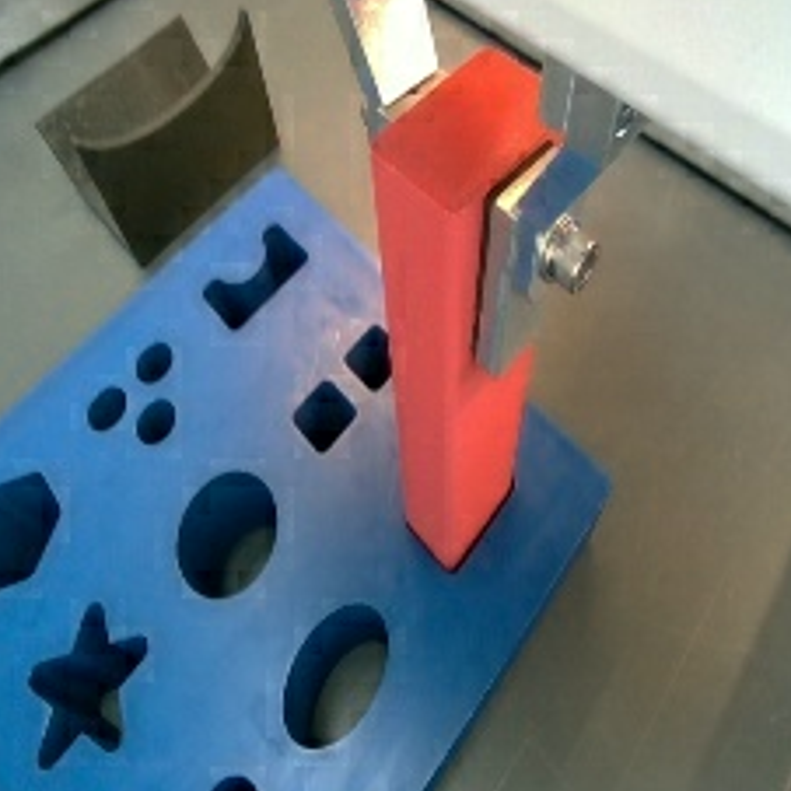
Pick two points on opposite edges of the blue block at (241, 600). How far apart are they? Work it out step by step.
Actual size: about 22.8 cm
Edges: (26, 399), (432, 779)
Size in the image = sqrt((432 - 26)^2 + (779 - 399)^2) = 556 px
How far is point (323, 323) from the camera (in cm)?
26.9
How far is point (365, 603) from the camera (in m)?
0.21
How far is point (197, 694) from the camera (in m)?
0.20
